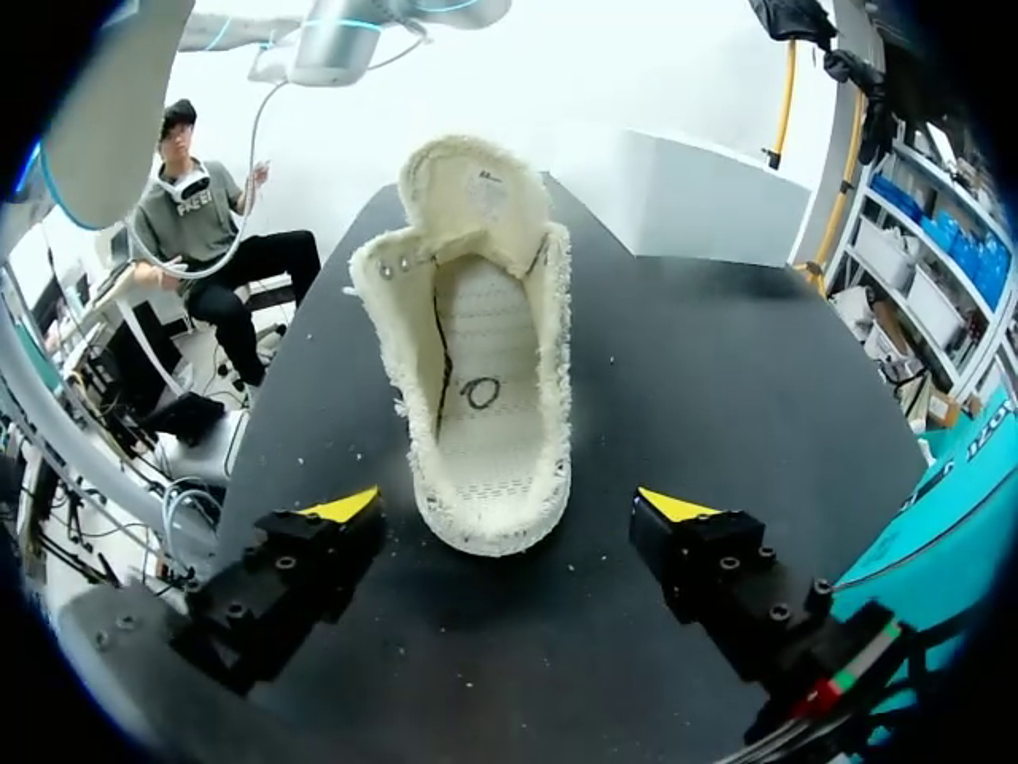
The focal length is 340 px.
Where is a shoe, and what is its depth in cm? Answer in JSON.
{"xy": [479, 366], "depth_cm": 21.4}
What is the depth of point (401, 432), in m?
0.191
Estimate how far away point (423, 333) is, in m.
0.186
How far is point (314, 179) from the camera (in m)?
1.163
